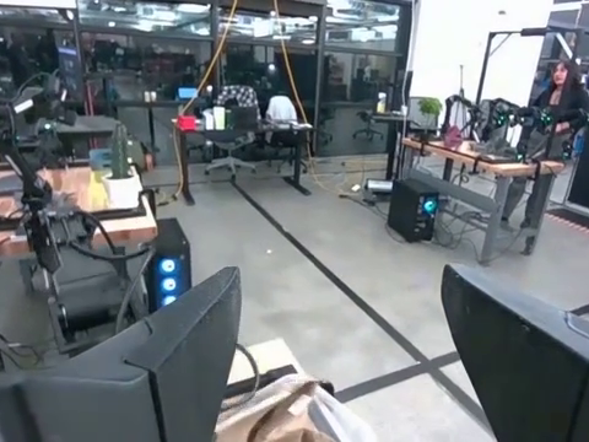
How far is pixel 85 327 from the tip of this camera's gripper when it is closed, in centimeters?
38.5

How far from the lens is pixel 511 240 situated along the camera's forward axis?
3.557 metres

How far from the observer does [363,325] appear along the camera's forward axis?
2.499m

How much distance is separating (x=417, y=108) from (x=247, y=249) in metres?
2.265

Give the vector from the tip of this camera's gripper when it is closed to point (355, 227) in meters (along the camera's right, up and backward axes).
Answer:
(0.613, -0.050, -3.981)

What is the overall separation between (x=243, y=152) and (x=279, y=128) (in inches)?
31.45

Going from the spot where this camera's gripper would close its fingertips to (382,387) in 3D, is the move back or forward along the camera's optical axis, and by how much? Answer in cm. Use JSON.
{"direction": "forward", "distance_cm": 188.9}

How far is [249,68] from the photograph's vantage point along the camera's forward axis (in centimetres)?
512.3

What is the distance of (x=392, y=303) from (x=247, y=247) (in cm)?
137.5

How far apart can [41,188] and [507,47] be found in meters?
4.108

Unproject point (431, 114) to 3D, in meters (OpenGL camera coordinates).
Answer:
(1.367, 1.060, -3.911)

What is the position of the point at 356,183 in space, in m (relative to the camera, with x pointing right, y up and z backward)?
(0.866, 0.521, -5.521)

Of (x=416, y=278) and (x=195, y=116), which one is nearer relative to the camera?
(x=416, y=278)

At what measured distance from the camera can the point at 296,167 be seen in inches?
211.72

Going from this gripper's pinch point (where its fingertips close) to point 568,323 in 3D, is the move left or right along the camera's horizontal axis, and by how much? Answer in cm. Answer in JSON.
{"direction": "right", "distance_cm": 3.4}

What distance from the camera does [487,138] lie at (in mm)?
3504

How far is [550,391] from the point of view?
65mm

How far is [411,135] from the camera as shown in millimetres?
4134

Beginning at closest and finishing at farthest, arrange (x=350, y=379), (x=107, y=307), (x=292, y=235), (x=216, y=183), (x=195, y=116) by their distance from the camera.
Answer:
(x=107, y=307) → (x=350, y=379) → (x=292, y=235) → (x=195, y=116) → (x=216, y=183)

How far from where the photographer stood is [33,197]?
4.249 feet

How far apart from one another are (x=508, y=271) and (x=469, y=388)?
1.569 metres

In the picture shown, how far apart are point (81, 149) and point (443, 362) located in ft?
8.466

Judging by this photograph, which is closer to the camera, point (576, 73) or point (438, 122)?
point (576, 73)

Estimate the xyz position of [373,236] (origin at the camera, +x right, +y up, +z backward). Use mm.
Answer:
(780, -150, -3893)

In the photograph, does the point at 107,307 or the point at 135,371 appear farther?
the point at 107,307

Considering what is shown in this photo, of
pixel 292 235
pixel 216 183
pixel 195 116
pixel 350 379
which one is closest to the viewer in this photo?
pixel 350 379

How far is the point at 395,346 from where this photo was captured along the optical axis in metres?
2.310
